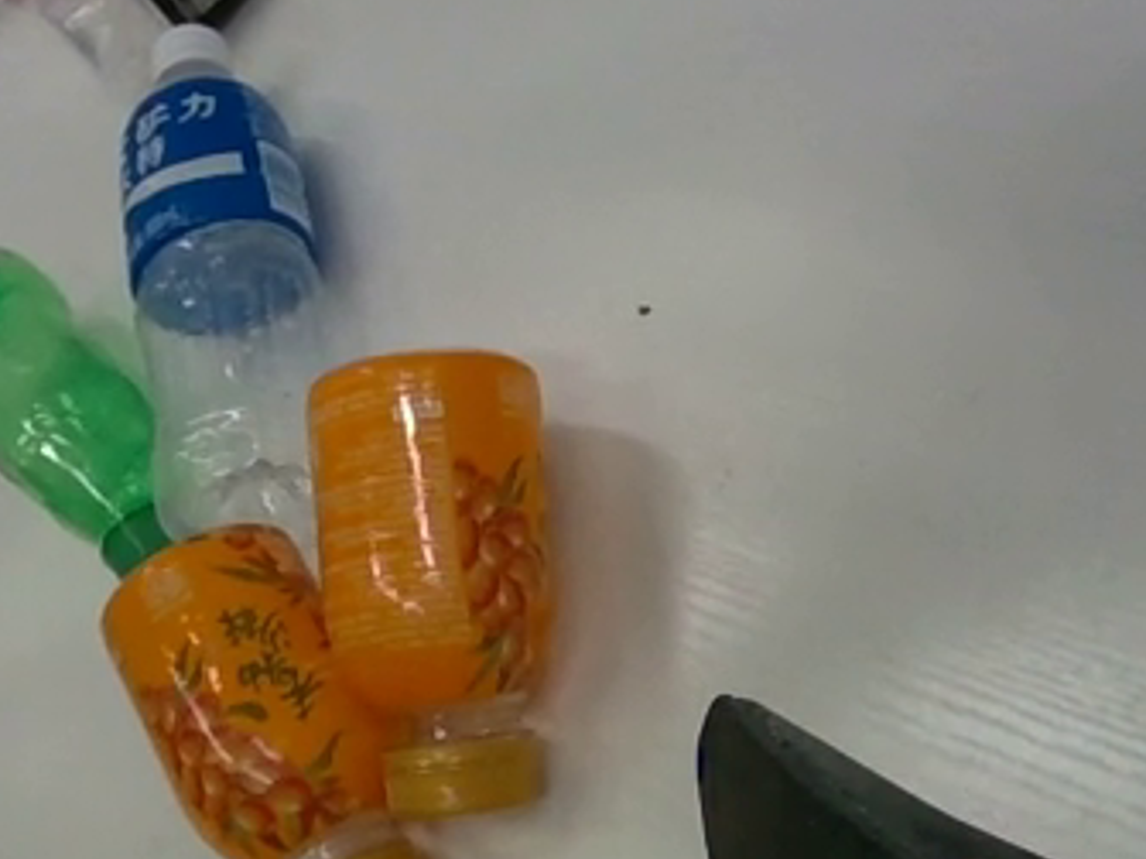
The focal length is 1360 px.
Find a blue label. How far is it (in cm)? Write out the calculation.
Pixel: (210, 155)
Edges: (125, 194), (296, 158)
Span in pixels = sqrt((296 - 125)^2 + (194 - 158)^2) = 175 px
Actual span ≈ 5.9 cm
Depth = focal length * actual span / span in pixels = 1360 * 5.9 / 175 = 45.9 cm
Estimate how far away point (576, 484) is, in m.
0.381
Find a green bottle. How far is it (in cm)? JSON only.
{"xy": [59, 419], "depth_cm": 47.4}
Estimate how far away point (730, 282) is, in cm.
36.8
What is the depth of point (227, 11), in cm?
55.2
